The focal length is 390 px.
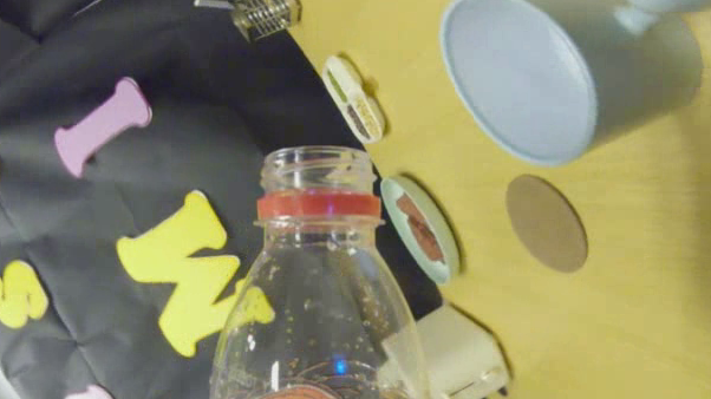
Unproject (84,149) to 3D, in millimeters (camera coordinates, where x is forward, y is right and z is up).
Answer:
(788, -659, 176)

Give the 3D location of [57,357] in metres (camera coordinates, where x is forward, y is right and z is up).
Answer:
(0.771, -0.851, -0.480)

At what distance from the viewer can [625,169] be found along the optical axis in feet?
0.725

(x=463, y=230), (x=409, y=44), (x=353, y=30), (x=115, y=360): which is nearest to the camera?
(x=409, y=44)

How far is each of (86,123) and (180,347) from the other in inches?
27.17

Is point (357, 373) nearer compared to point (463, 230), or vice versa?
point (357, 373)

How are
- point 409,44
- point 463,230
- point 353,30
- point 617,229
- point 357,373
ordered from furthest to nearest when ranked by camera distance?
point 463,230 → point 353,30 → point 409,44 → point 617,229 → point 357,373

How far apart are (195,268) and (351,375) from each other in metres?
0.806

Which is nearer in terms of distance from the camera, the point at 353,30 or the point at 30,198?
the point at 353,30

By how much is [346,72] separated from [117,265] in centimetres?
71.2

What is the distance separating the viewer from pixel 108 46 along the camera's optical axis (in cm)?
79.1

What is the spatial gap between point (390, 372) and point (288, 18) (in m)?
0.658

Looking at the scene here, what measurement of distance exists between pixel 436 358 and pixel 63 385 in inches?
42.03

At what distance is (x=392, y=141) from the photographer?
64.6 centimetres

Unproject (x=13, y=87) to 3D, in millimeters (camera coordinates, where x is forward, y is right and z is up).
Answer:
(767, -979, 455)

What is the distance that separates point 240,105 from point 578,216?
0.711m

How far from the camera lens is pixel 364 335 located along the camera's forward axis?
0.080 metres

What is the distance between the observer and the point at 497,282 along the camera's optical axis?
544 mm

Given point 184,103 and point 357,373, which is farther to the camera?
point 184,103

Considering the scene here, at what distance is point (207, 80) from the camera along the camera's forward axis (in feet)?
2.630

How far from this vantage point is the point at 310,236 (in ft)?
0.296

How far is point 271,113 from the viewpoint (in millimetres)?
802

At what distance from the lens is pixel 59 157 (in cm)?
78.5
